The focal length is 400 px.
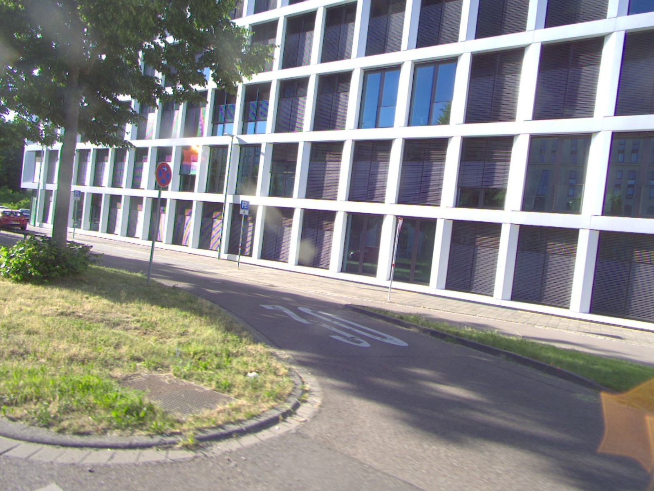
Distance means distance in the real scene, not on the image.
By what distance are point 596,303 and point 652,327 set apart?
1.74m

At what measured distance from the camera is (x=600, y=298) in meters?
13.8

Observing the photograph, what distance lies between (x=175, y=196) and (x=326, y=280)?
13.8m

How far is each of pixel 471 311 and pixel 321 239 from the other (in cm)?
918

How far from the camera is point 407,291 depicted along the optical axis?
1777cm

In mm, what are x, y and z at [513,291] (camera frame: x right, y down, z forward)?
(7367, 1742, 15509)

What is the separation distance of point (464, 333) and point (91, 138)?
33.6 feet

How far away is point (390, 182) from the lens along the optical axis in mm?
18509

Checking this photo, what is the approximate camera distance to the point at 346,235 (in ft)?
66.1

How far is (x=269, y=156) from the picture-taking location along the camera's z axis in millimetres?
23086

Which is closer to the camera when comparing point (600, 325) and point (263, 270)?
point (600, 325)

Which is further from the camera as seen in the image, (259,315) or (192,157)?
(192,157)

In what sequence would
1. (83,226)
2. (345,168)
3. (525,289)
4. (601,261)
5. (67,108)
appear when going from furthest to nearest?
(83,226)
(345,168)
(525,289)
(601,261)
(67,108)

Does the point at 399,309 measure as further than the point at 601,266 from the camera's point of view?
No

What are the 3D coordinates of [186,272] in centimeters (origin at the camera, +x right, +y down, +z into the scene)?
(-570, 106, 1681)

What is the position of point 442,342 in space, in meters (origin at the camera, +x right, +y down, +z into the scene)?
(2.39, 1.92, 8.14)

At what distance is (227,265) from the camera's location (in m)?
21.6

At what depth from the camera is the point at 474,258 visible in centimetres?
1641

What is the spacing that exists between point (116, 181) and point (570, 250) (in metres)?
30.8

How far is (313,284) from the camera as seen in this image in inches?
663

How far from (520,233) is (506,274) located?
1.69 m

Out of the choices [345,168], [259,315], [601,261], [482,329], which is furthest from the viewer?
[345,168]

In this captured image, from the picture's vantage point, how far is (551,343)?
9.68 meters
